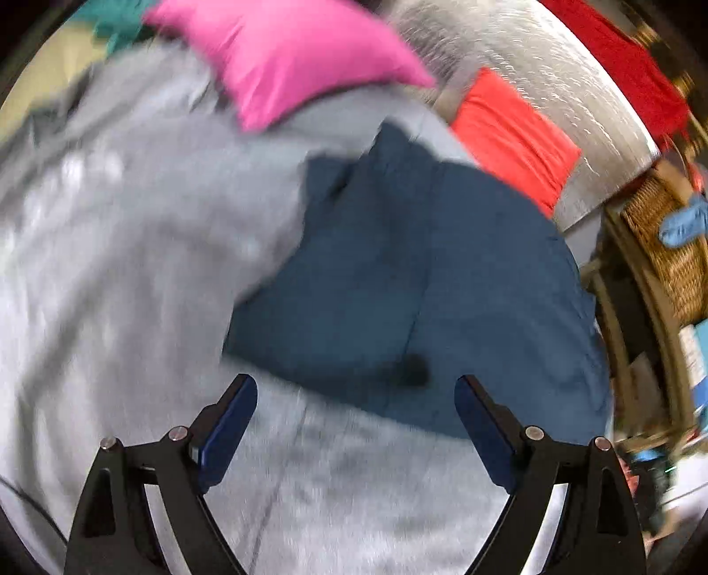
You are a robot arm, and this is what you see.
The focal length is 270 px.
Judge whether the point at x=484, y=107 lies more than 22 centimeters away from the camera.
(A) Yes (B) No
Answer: A
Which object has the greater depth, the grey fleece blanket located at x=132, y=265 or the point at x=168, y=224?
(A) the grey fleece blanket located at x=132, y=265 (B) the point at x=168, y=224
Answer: B
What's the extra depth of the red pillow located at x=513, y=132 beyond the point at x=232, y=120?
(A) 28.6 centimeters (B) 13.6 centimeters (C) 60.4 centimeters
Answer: A
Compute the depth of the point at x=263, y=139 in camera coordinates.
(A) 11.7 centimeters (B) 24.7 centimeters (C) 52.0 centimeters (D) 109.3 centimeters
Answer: B
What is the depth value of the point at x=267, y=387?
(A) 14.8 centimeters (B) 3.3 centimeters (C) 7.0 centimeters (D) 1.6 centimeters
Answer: A
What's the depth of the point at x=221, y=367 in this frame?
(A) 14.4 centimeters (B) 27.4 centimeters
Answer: A
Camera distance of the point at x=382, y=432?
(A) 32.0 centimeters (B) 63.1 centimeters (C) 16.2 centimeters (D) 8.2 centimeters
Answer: C
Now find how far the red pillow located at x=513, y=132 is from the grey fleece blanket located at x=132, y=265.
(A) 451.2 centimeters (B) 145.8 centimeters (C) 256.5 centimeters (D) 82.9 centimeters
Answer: D
